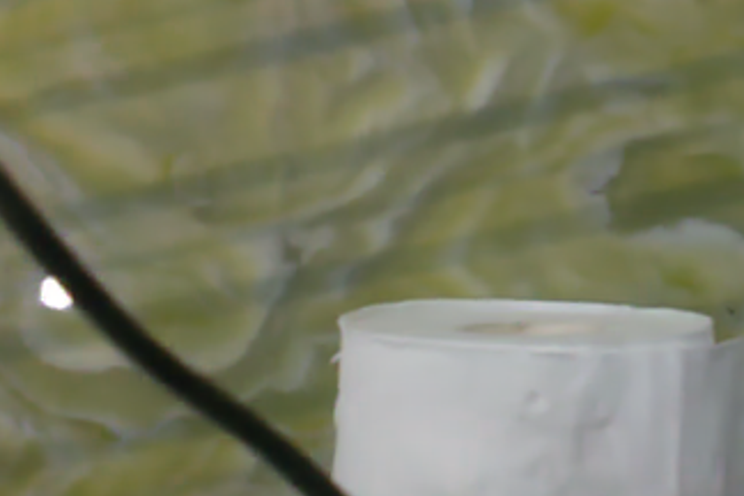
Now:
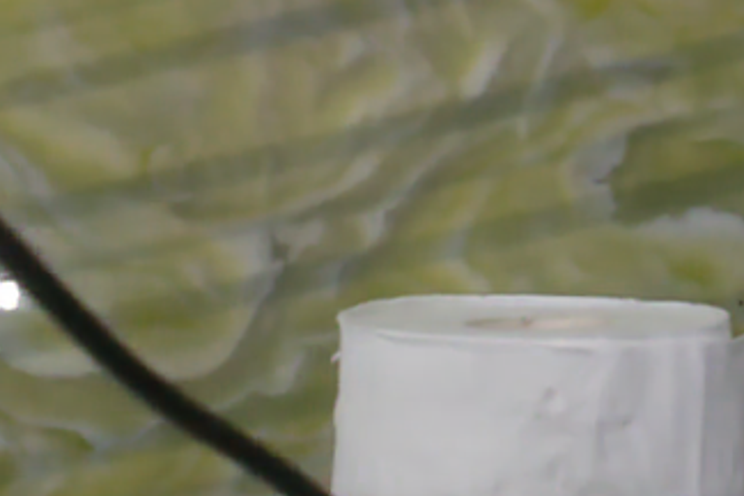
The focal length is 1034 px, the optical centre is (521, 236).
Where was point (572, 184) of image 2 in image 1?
[570, 195]
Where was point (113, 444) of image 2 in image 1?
[135, 435]
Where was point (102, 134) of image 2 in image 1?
[128, 142]
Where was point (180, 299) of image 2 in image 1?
[199, 300]
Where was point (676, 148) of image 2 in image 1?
[671, 161]
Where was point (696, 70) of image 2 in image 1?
[692, 86]
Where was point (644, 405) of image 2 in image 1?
[621, 409]
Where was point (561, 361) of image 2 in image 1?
[542, 366]
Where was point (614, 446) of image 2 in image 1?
[591, 447]
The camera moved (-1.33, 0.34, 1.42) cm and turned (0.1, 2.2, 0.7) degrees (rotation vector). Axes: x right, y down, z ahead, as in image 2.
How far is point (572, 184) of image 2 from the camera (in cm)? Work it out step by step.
Match in image 1: (570, 195)
Lens distortion: small
Corrected for the turn = (570, 195) rotated by (-0.1, -2.2, -0.7) degrees = (530, 196)
Parallax in x = 530 − 572 = -42 px
Pixels from centre = 530 − 521 = 9 px
Depth = (focal length × move right − pixels from centre × move ahead) ÷ parallax = (1034 × (-1.33) − 9 × 1.42) ÷ (-42) = (-1375.22 − 12.78) ÷ (-42) = -1388 ÷ (-42) = 33.0 cm
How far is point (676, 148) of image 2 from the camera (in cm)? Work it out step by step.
Match in image 1: (671, 161)
Lens distortion: small
Corrected for the turn = (671, 161) rotated by (-0.1, -2.2, -0.7) degrees = (630, 162)
Parallax in x = 630 − 676 = -46 px
Pixels from centre = 630 − 521 = 109 px
Depth = (focal length × move right − pixels from centre × move ahead) ÷ parallax = (1034 × (-1.33) − 109 × 1.42) ÷ (-46) = (-1375.22 − 154.78) ÷ (-46) = -1530 ÷ (-46) = 33.3 cm
